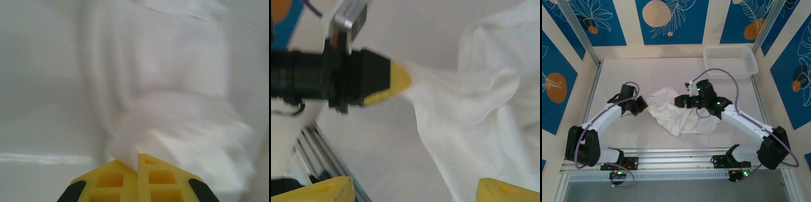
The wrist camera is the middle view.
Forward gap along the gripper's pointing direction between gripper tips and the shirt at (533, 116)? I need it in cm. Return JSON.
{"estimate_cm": 16.6}

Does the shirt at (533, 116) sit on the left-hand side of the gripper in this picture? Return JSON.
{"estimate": false}

